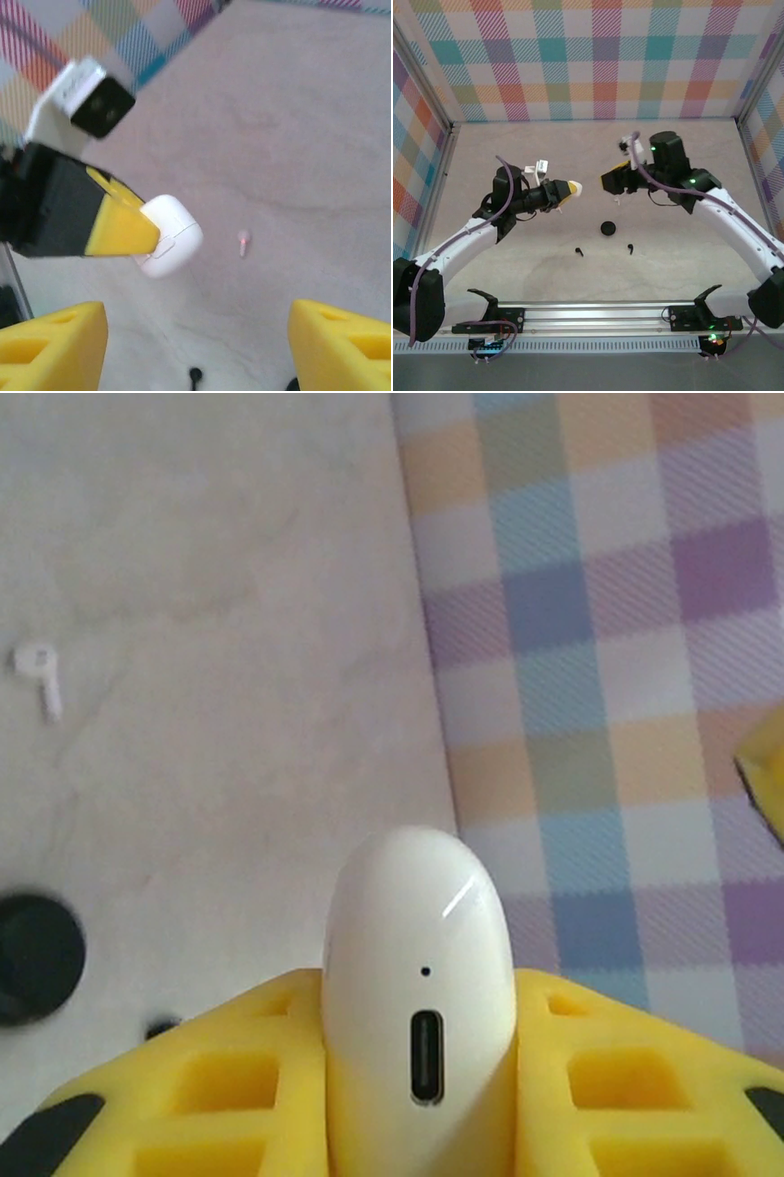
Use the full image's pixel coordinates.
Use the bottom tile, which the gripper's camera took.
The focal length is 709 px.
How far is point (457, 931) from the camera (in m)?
0.07
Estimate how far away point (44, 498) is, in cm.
30.4
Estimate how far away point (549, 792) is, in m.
0.77
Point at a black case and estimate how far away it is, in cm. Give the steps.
Location: (17, 958)
Edges: (15, 891), (15, 1026)
Apparent span = 1026 − 891 = 135 px
Physical span ≈ 4.6 cm
Depth = focal length × physical span ÷ apparent span = 709 × 4.6 ÷ 135 = 24.2 cm
